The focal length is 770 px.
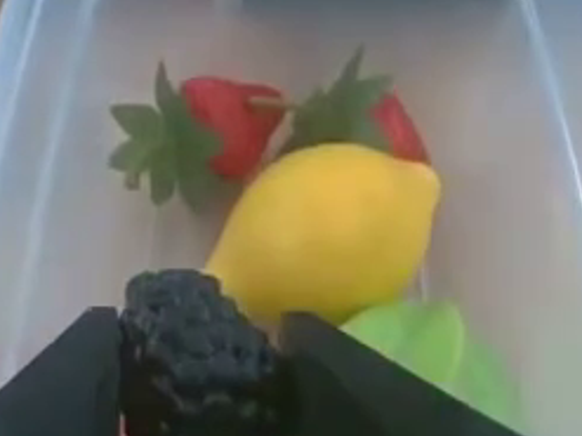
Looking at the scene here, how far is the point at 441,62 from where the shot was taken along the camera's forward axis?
0.230 m

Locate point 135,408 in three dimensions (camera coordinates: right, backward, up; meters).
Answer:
(-0.020, -0.093, -0.024)

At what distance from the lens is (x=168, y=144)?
0.208m

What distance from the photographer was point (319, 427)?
0.089 meters

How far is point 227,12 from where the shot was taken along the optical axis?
0.213 m

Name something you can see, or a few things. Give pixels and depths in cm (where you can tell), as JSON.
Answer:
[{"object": "blackberry", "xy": [199, 375], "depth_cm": 9.2}, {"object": "clear container", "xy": [60, 123]}]

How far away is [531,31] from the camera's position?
200mm

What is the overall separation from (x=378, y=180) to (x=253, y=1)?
6.5 centimetres

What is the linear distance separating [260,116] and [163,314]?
0.418 feet

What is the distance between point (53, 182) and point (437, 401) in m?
0.109

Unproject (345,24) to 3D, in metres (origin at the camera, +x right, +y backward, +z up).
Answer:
(0.014, -0.223, 0.054)

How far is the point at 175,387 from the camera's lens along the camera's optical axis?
3.61 inches

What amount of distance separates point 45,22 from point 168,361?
3.97 inches

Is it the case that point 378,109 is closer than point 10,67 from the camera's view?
No

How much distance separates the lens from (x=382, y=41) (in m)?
0.228

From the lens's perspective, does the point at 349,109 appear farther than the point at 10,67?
Yes

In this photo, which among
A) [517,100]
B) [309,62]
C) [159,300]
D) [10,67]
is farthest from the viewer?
[309,62]

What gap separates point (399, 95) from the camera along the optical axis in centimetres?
23.9
